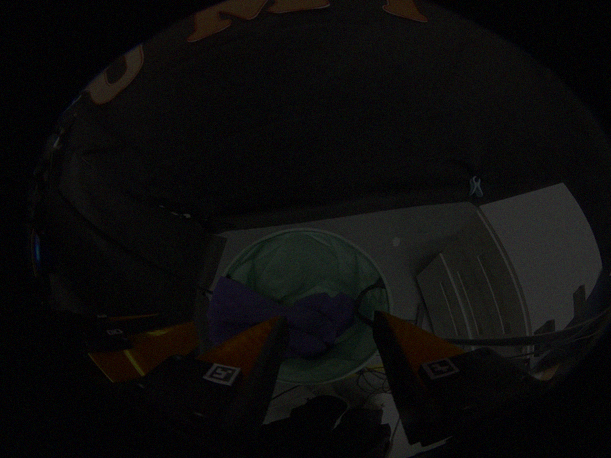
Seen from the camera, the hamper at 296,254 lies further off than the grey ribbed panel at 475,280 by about 25 cm.
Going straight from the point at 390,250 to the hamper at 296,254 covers 58 cm.
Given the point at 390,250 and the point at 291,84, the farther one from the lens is the point at 390,250.
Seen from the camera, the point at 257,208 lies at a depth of 101 cm.
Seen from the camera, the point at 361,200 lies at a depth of 101 cm.
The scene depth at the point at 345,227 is 111 cm.
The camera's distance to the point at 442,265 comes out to 55 cm.
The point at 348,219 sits 114 cm from the camera.
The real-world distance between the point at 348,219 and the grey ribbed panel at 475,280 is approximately 82 cm.
